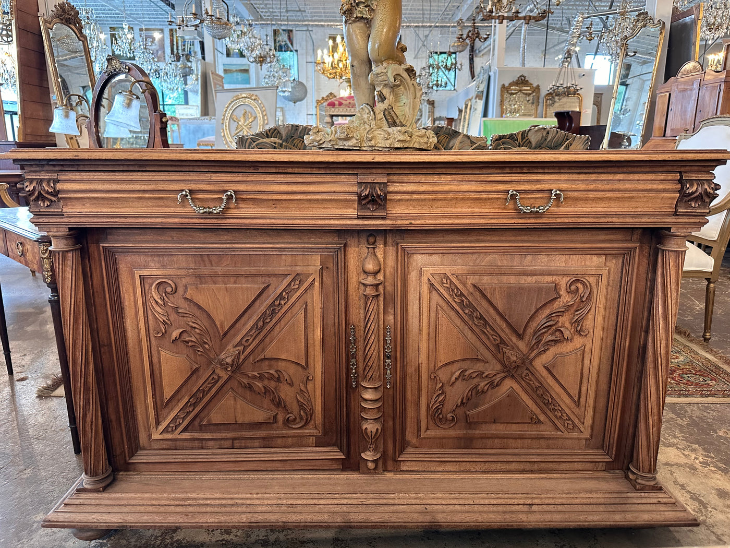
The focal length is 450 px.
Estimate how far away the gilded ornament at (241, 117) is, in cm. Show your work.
Edges: (235, 95), (235, 148)
Real size: about 23.7 cm
Apparent size = 148 - 95 = 53 px
Distance = focal length * real size / apparent size = 450 * 23.7 / 53 = 201.2 cm
